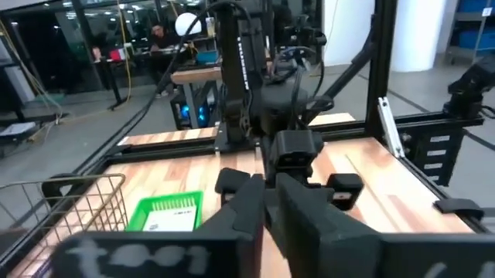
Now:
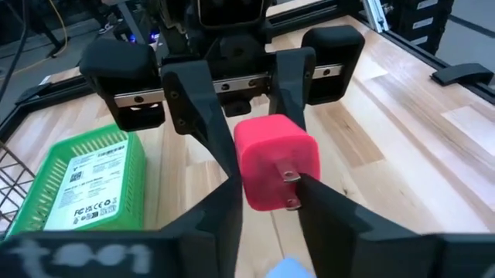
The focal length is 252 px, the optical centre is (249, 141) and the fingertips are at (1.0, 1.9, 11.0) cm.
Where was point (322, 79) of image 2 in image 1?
[339, 200]
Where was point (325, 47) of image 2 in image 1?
[340, 187]
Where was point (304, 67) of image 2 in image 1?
[327, 199]
